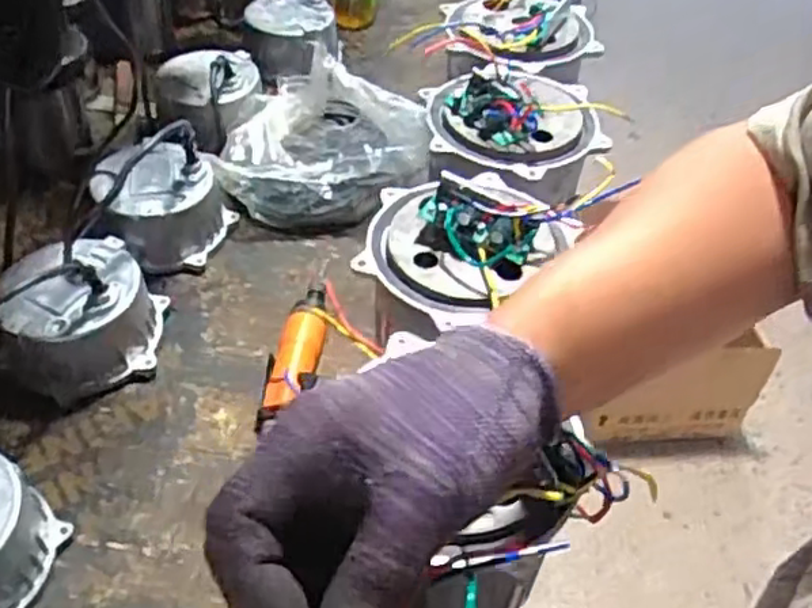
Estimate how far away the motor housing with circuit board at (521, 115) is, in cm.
70.0
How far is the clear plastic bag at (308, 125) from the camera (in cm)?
96.1
